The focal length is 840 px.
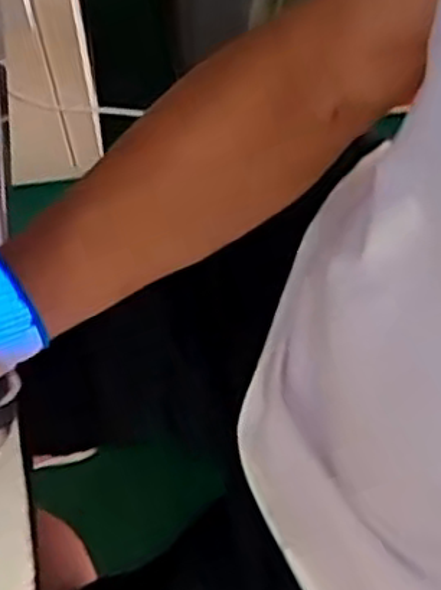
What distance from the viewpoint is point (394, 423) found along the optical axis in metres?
0.442

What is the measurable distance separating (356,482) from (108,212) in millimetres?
198

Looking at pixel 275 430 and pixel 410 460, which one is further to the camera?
pixel 275 430

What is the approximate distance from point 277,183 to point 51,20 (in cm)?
40.8

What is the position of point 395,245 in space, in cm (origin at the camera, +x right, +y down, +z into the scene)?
(8.2, -2.4, 40.7)

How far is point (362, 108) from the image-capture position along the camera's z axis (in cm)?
48.4

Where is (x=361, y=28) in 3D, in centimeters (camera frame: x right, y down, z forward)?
(7.0, -13.4, 42.1)

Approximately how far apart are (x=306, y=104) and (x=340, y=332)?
12.7 centimetres

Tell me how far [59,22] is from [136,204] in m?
0.417

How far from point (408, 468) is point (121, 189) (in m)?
0.203

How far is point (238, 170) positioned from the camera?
47.0cm

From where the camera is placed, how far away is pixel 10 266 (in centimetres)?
44.1

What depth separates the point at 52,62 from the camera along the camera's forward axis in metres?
0.816

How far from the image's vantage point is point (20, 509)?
0.472 meters

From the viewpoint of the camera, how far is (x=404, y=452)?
44.0 centimetres

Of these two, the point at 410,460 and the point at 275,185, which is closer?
the point at 410,460

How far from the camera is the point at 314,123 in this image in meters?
0.479

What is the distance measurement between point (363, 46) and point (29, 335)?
229 mm

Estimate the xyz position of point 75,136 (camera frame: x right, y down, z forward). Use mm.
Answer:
(-196, -216, 1113)

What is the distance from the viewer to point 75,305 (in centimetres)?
46.1
